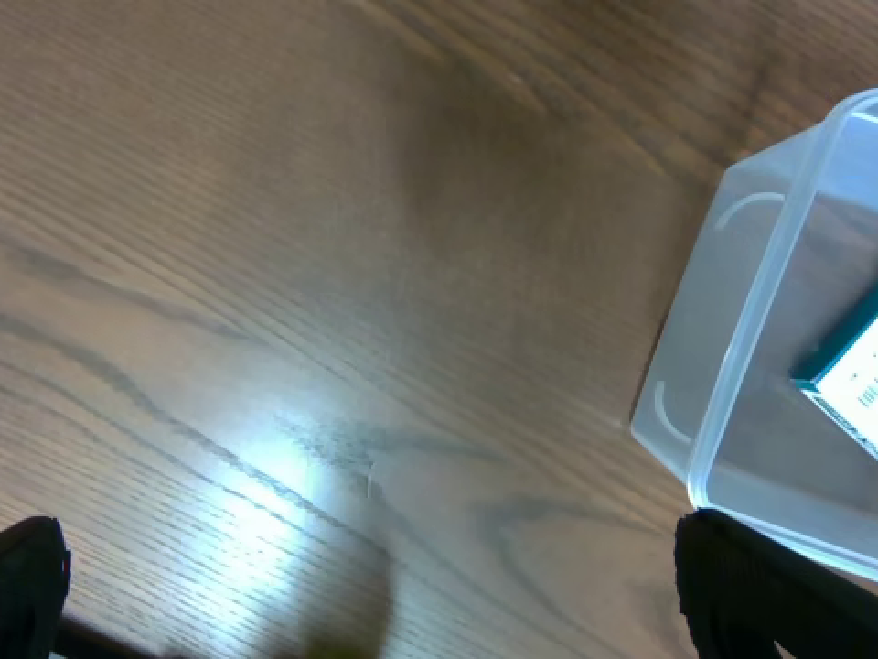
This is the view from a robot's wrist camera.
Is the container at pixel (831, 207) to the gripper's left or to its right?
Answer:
right
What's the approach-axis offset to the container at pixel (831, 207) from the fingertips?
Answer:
9.9 inches
